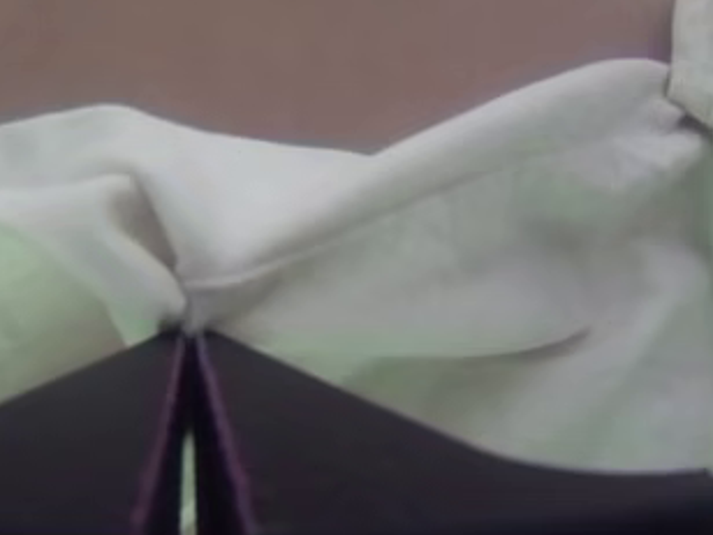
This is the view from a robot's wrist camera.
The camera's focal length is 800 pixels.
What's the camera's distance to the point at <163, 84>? 24.2cm
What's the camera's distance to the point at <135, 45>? 23.9cm
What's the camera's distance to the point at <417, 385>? 23.8cm
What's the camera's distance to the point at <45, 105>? 22.4cm
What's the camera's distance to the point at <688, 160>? 30.3cm
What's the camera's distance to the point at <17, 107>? 22.1cm
